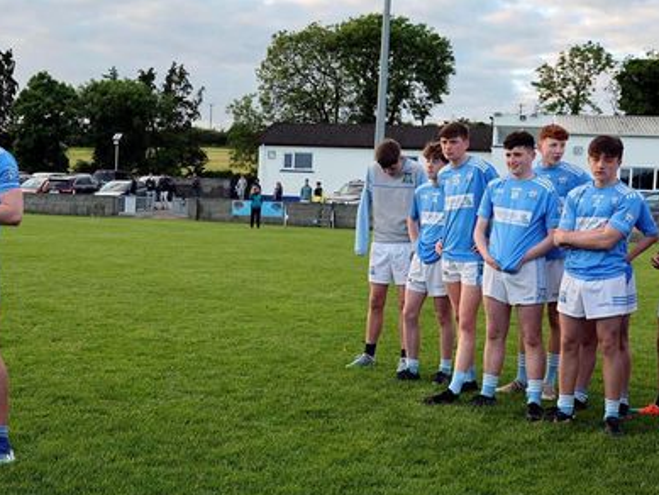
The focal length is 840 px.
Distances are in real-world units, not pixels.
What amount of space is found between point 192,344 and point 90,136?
6056 centimetres

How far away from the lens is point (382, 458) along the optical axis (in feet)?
16.4

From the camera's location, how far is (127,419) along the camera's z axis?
5.61 m

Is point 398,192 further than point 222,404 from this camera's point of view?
Yes

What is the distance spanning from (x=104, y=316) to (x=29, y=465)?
511 centimetres

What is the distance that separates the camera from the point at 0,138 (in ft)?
239

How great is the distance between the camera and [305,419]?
5.76m

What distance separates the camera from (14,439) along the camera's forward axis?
509 cm

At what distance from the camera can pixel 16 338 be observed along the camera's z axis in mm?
8218

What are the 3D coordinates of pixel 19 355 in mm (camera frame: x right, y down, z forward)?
(-2807, 974, 7469)

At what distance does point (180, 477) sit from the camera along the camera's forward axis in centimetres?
456

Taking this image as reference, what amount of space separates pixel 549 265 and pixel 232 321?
4.17 metres

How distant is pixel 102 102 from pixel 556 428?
62.4 m

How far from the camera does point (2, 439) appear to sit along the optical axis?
4.72 metres

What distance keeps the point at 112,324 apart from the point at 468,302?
432 centimetres

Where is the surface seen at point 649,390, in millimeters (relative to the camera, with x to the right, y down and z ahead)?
(2729, 1223, 7277)

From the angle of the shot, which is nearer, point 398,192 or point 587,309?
point 587,309

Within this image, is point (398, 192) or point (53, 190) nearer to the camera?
point (398, 192)

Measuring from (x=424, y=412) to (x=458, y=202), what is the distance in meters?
1.72

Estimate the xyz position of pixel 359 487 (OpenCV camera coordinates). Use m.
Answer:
(0.16, 1.29, 4.50)

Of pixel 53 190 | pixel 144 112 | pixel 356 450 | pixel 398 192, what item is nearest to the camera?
pixel 356 450

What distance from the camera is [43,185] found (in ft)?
150

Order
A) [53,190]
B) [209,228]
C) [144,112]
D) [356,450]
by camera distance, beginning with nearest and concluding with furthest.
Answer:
[356,450], [209,228], [53,190], [144,112]
